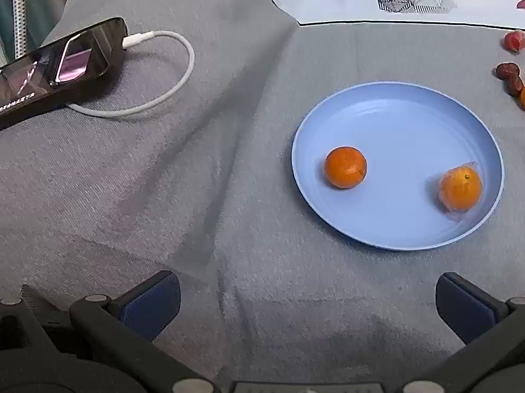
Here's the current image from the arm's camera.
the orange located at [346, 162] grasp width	0.037 metres
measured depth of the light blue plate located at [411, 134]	0.393 metres
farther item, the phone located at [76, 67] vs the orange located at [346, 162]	the orange
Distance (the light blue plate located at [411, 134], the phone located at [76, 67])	0.312 metres
